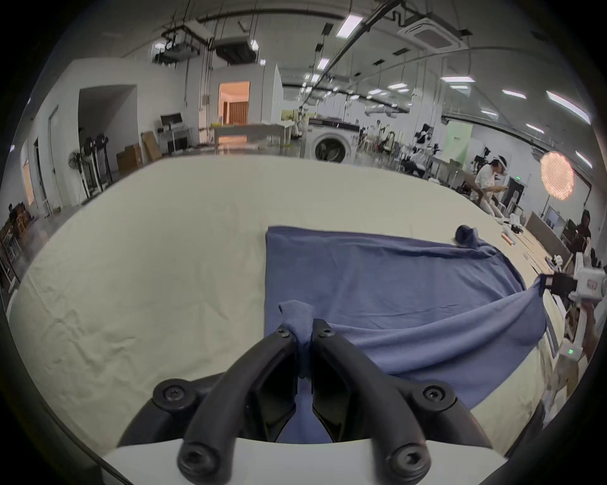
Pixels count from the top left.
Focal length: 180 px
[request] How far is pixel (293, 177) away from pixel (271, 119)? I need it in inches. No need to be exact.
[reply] 257 in
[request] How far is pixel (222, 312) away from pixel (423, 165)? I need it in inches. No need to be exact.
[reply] 230 in
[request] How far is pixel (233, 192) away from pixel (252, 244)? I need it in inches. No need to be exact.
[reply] 9 in
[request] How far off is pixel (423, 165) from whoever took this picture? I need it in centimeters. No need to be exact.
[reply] 416 cm
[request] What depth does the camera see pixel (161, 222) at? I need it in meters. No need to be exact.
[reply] 0.29 m
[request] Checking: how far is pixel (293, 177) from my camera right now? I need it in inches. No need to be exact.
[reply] 22 in
